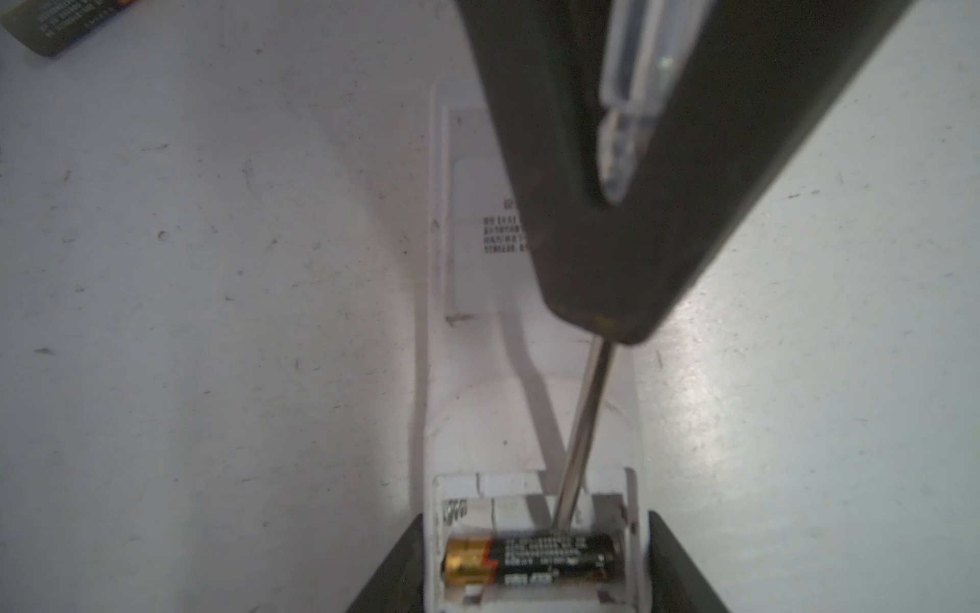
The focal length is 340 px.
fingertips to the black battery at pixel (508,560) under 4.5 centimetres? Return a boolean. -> True
